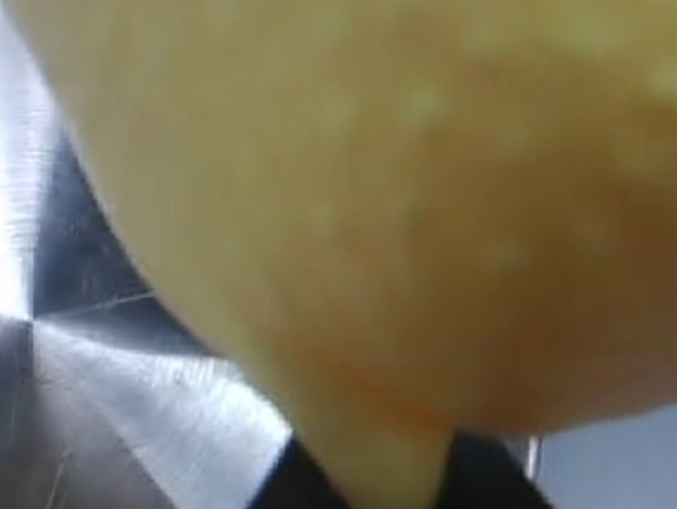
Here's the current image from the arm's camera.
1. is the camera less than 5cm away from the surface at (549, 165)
no
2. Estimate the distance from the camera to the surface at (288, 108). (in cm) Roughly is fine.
8
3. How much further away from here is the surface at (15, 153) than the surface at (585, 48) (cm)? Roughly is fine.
22
